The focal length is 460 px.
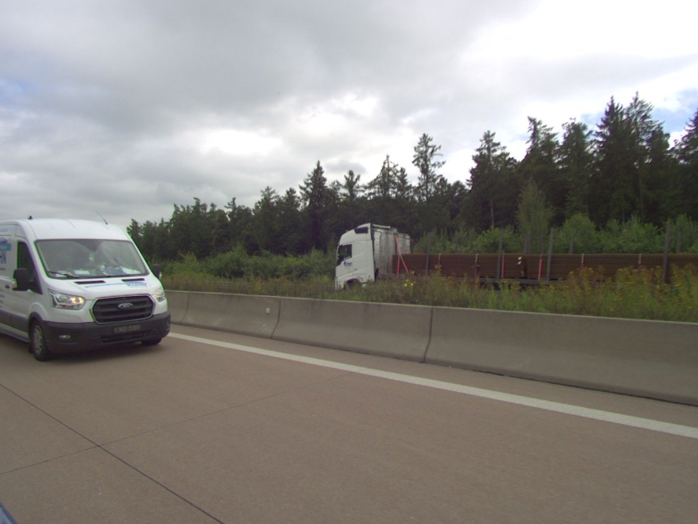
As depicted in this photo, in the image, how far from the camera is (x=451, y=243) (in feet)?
71.0

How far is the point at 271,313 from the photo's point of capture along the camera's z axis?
9.45m

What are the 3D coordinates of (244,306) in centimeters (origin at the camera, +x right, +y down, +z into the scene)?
(-226, 94, 1000)

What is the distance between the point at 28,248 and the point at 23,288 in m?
1.59

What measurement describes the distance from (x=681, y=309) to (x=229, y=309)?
822 centimetres

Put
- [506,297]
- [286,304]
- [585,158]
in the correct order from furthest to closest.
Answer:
[585,158], [286,304], [506,297]

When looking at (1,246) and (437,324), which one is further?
(1,246)

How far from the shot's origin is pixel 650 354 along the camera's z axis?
17.1 ft

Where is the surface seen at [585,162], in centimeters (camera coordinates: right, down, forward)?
(3453, -1419, 6801)

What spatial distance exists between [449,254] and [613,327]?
14.1m

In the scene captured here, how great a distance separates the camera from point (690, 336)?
5.02m

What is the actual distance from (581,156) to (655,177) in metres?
9.65

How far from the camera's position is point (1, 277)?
991cm

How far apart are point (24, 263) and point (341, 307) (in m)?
7.92

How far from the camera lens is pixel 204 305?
11.0m

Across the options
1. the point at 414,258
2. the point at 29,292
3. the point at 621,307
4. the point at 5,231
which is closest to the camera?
the point at 621,307

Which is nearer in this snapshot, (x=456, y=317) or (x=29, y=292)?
(x=456, y=317)

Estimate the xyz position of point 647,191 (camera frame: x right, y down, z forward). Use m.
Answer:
(40.29, -9.20, 63.17)

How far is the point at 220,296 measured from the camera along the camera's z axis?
1064 centimetres

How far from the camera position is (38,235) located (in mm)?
11487

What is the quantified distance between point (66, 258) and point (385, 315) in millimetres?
8466

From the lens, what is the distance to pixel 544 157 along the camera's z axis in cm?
7489

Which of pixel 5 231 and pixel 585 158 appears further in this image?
pixel 585 158
